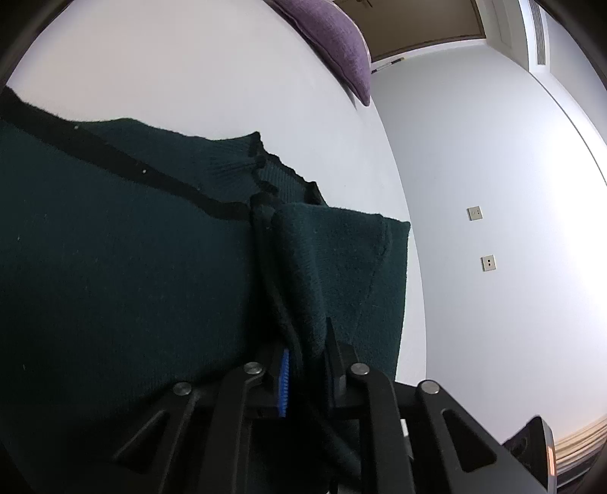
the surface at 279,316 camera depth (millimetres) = 108
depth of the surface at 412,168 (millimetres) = 1444
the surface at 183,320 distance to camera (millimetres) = 90
